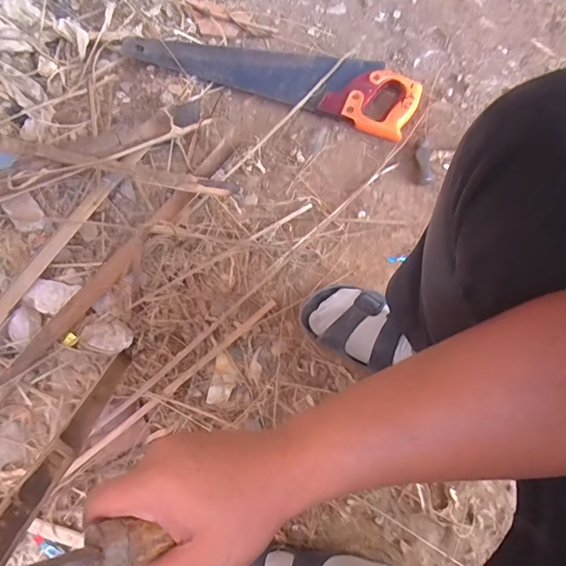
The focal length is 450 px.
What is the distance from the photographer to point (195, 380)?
2.094ft

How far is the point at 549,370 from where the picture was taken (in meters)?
0.242

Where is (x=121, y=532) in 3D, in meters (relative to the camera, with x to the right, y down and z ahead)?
(-0.090, 0.139, 0.248)

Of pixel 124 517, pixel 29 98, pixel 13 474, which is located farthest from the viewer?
pixel 29 98

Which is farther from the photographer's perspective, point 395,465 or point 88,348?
point 88,348

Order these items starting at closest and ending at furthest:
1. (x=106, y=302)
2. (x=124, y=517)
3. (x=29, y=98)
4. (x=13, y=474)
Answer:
(x=124, y=517), (x=13, y=474), (x=106, y=302), (x=29, y=98)

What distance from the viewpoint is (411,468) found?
265 millimetres

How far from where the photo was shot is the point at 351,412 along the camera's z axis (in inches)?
10.95

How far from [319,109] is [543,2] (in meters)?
0.553

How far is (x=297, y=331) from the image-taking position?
67.7cm

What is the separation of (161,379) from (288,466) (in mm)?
410

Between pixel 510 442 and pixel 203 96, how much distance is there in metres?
0.741

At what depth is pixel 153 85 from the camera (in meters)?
0.804

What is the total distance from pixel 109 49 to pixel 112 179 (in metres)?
0.306

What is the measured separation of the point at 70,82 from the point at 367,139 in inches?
22.44

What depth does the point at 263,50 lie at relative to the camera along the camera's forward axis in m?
0.823

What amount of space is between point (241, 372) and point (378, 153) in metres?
0.442

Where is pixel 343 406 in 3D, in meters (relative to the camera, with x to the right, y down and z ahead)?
(0.039, 0.079, 0.283)

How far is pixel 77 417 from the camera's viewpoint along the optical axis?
1.470 ft

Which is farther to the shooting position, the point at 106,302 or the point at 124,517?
the point at 106,302

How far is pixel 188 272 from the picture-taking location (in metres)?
0.687

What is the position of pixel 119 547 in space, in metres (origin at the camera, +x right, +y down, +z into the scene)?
(-0.089, 0.145, 0.244)

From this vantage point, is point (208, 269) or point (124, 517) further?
point (208, 269)
